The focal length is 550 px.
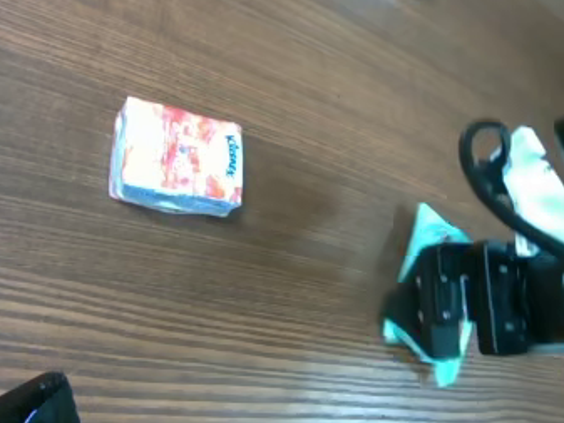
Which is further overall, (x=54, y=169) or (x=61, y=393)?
(x=54, y=169)

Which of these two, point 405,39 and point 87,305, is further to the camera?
point 405,39

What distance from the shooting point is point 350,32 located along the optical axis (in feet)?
1.576

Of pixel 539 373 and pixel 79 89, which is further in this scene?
pixel 539 373

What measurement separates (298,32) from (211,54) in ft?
0.301

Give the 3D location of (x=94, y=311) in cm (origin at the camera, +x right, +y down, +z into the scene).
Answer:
(-9.5, 5.2, 29.1)

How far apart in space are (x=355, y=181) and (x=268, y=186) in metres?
0.082

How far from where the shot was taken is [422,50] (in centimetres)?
53.5

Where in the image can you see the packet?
(446, 368)

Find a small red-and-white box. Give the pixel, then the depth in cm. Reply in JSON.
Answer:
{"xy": [176, 159], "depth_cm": 31.3}

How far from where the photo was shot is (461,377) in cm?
41.9

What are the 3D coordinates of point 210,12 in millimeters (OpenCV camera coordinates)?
(-51, -144, 399)

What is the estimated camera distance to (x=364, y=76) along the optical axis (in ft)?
1.548

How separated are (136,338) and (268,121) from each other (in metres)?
0.178

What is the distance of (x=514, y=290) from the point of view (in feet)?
0.973

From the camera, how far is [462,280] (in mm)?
309

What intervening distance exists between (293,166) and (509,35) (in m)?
0.429

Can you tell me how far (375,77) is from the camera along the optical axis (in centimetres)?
48.0

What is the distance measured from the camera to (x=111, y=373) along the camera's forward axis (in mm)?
285
